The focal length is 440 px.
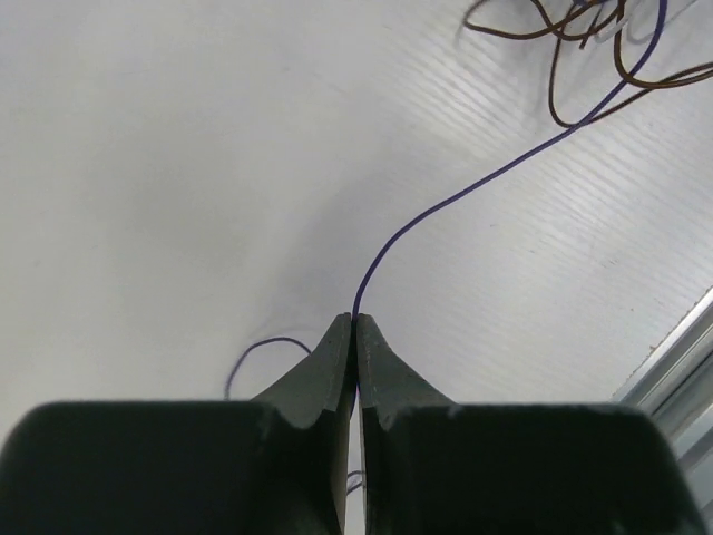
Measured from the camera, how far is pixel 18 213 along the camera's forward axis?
252 millimetres

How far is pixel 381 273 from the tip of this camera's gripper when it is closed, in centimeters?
8.6

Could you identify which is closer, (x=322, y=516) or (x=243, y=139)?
(x=322, y=516)

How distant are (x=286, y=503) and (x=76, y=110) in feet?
0.85

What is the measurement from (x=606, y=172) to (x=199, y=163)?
20.2 centimetres

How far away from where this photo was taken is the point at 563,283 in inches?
8.57

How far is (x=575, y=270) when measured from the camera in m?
0.21

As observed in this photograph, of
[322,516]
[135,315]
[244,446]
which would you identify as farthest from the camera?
[135,315]

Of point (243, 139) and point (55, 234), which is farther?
point (55, 234)

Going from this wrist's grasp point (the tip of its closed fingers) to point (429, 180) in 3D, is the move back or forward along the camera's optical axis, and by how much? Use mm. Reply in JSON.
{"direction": "forward", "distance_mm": 64}

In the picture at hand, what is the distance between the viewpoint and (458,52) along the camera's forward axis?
0.20 metres

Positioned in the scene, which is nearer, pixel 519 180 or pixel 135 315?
pixel 519 180

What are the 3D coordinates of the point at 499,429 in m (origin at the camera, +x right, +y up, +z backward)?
(0.011, -0.011, -0.031)

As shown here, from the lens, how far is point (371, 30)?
200 millimetres

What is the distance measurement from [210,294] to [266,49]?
132 millimetres

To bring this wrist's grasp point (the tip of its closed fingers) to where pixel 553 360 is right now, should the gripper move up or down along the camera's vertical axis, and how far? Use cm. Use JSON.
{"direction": "down", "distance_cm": 2.6}

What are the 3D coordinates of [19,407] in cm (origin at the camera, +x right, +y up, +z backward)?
(-21.3, -8.4, -28.9)

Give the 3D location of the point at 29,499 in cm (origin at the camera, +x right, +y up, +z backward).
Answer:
(-2.1, -1.5, -3.0)

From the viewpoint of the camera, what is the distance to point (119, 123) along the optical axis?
230 mm

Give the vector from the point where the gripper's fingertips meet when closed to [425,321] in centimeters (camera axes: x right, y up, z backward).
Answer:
(4.4, -0.6, -8.4)

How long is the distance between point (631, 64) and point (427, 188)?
0.10 m

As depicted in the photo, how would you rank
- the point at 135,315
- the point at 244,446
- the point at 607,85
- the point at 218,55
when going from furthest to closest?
1. the point at 135,315
2. the point at 218,55
3. the point at 607,85
4. the point at 244,446

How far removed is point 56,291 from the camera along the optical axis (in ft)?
0.86

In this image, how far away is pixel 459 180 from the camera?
212 mm

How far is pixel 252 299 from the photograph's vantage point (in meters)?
0.24

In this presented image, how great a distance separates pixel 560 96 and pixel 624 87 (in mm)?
28

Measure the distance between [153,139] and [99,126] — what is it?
0.03 meters
